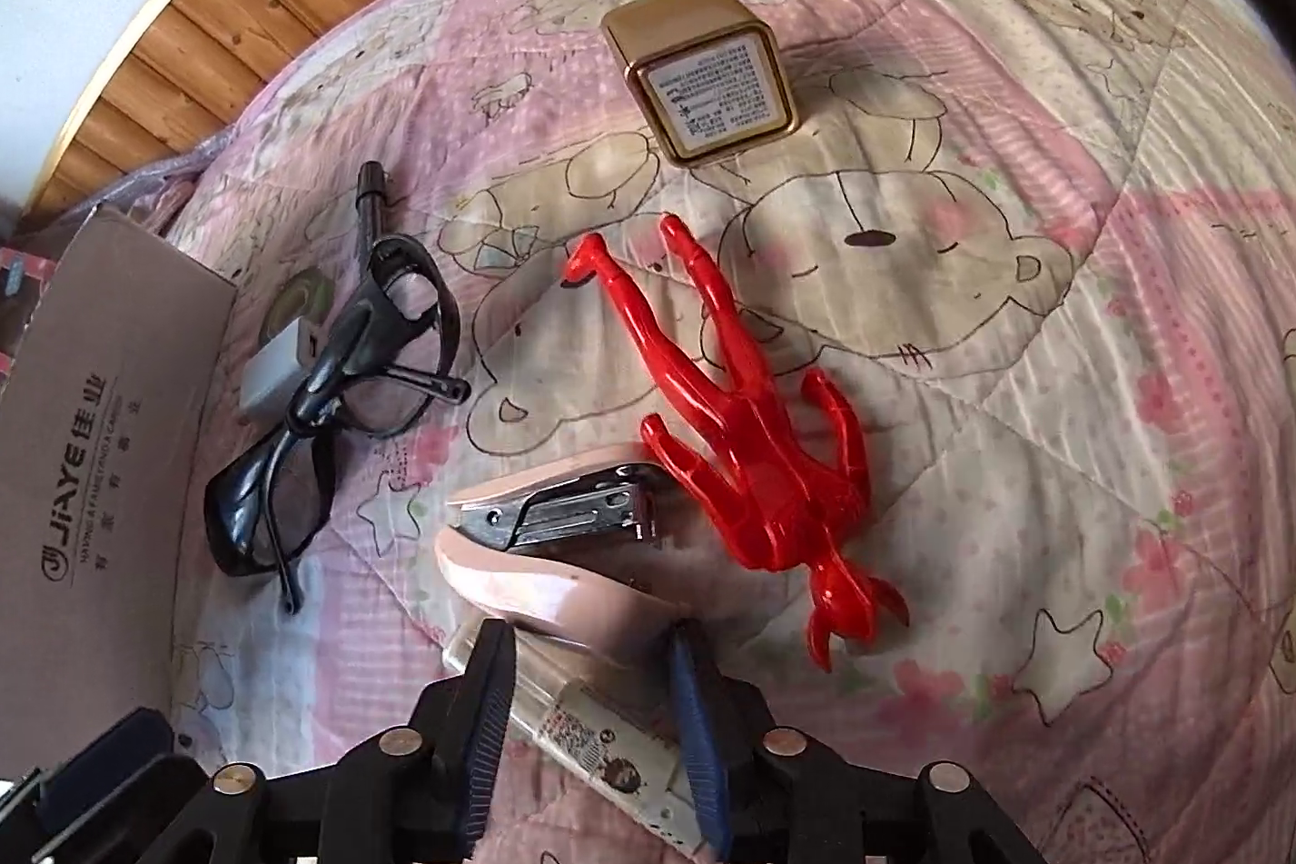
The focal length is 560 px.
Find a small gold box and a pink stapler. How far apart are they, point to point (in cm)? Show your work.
Small gold box: at (700, 63), depth ≈ 12.5 cm
Pink stapler: at (499, 539), depth ≈ 13.4 cm
Offset across the image ≈ 14.6 cm
Depth offset = 13.4 − 12.5 = 0.9 cm
Total distance = √(offset across the image² + depth offset²) = √(14.6² + 0.9²) = 14.6 cm
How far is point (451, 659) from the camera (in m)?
0.145
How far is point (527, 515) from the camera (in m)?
0.131
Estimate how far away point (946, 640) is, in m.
0.096
